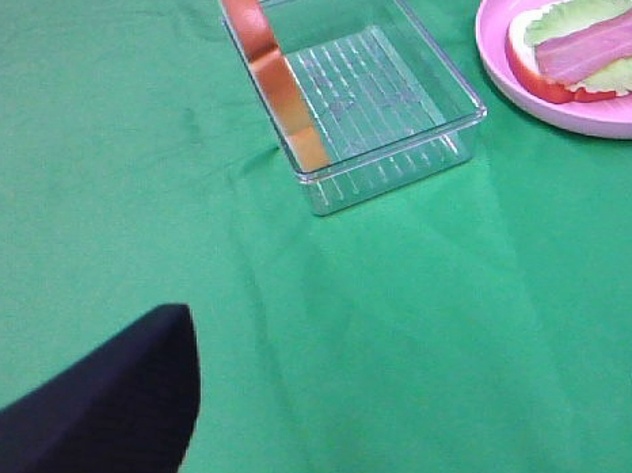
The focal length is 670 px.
### Which side of the fingers is the bacon near (573, 57) on, and how far over? Reply in plain English.
The arm's lateral step to align the jaws with the bacon near (573, 57) is 12.2 cm to the right.

### How far forward of the tool tip is the bacon near (573, 57), along the tool axis? Reply in plain English.
The approach-axis offset between the TCP and the bacon near (573, 57) is 38.8 cm.

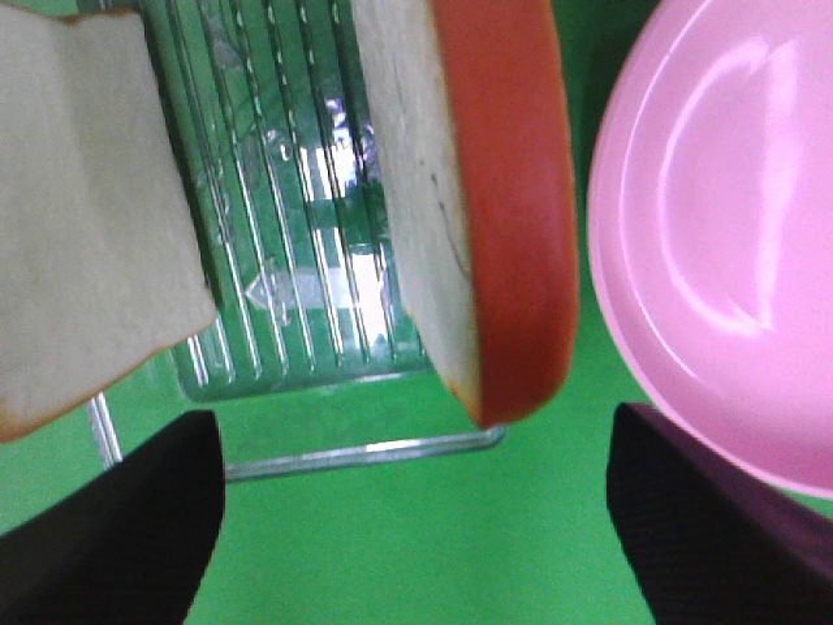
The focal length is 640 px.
### Which side of the fingers is the bread near (102, 279) on, and how far over? Reply in plain English.
The arm's lateral step to align the jaws with the bread near (102, 279) is 8.7 cm to the left.

### How far forward of the tool tip is the bread near (102, 279), along the tool axis? Reply in plain English.
The approach-axis offset between the TCP and the bread near (102, 279) is 7.1 cm.

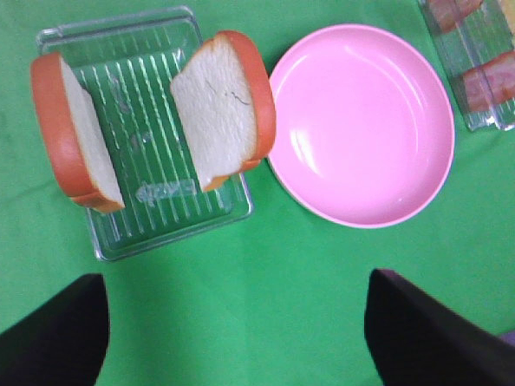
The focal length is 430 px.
### Which side of the fingers is the bacon near (498, 71) on, and how far over? Reply in plain English.
The arm's lateral step to align the jaws with the bacon near (498, 71) is 26.6 cm to the right.

### How far forward of the tool tip is the bacon near (498, 71), along the tool axis? Reply in plain English.
The approach-axis offset between the TCP and the bacon near (498, 71) is 33.7 cm.

